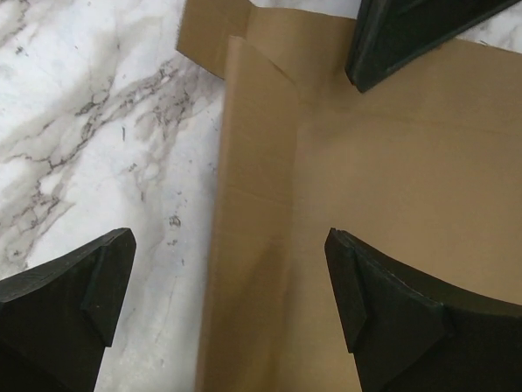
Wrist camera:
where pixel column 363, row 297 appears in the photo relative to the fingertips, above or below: below
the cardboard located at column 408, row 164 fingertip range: 145 mm
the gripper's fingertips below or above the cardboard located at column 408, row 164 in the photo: below
